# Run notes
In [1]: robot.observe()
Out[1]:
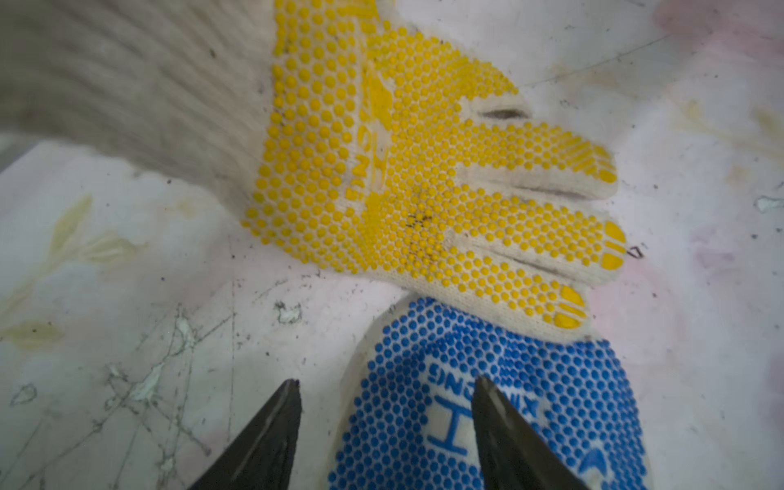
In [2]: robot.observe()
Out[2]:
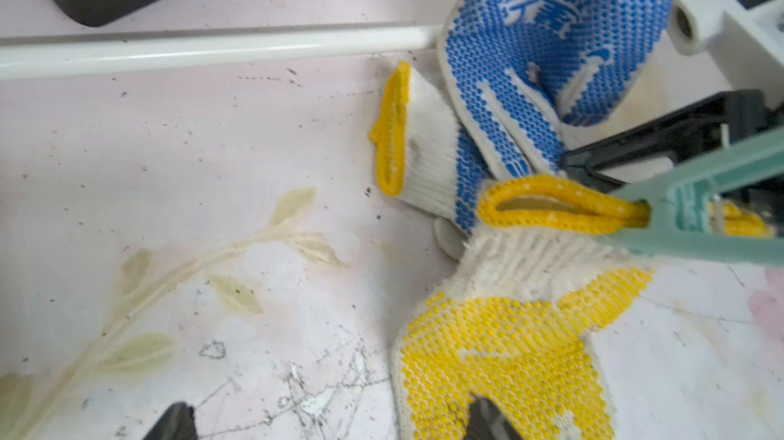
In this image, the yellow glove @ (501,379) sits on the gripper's right.
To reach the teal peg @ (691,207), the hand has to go right.
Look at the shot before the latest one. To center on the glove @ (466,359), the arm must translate right.
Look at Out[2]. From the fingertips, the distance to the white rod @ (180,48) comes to 6 inches.
